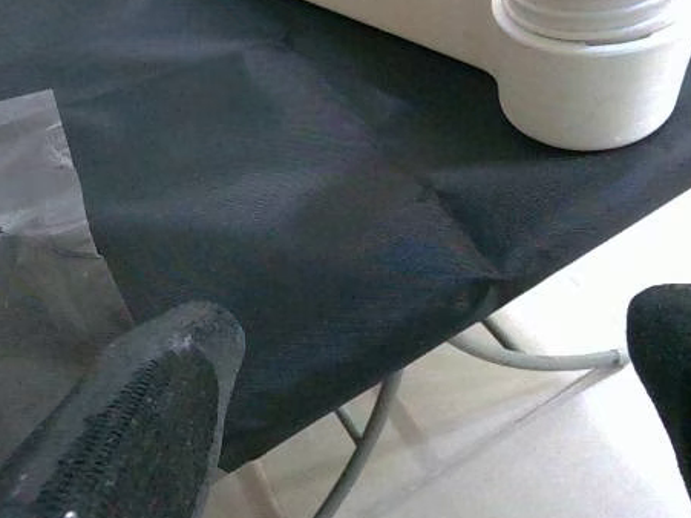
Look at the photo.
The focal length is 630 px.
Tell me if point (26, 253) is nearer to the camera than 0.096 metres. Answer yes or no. no
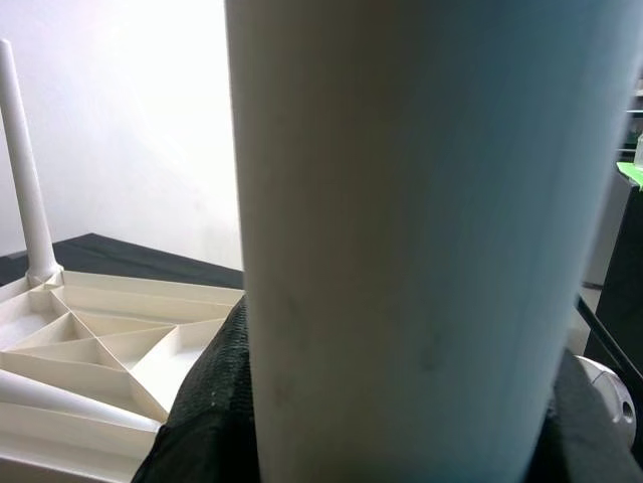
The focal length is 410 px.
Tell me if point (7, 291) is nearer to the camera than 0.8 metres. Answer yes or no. yes
